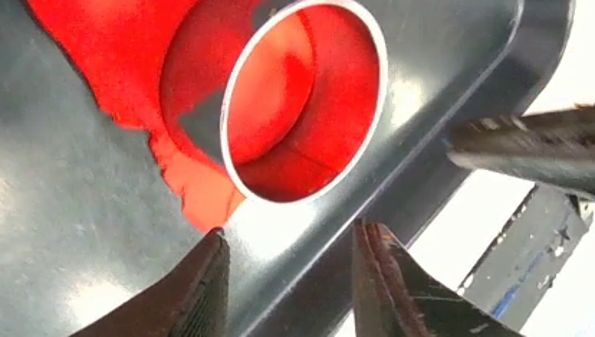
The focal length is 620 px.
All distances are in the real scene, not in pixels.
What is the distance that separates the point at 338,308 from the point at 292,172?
0.08 m

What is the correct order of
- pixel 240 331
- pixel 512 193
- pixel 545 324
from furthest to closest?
pixel 545 324
pixel 512 193
pixel 240 331

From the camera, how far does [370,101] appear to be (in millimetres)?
217

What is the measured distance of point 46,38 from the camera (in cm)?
16.6

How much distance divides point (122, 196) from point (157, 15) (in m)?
0.06

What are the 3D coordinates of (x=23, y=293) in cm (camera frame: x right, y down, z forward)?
(-8.3, 3.8, 18.8)

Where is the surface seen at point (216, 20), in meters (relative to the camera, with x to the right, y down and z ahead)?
(-0.024, -0.043, 0.180)

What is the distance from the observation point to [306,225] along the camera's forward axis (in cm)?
27.0

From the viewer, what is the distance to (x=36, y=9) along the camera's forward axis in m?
0.16

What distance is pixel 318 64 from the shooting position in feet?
0.76

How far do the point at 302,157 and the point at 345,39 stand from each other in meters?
0.04

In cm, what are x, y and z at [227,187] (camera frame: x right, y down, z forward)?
(-2.6, 0.7, 22.9)

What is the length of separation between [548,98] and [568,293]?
0.22m

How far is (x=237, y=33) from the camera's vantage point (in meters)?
0.17

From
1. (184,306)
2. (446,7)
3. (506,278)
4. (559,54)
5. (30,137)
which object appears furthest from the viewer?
(506,278)

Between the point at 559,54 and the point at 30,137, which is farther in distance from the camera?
the point at 559,54

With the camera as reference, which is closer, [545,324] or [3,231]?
[3,231]

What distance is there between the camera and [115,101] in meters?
0.18

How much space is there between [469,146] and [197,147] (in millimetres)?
94

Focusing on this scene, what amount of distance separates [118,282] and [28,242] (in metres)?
0.04

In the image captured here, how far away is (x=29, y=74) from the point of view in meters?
0.17

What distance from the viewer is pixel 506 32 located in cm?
33.2

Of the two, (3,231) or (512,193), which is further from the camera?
(512,193)
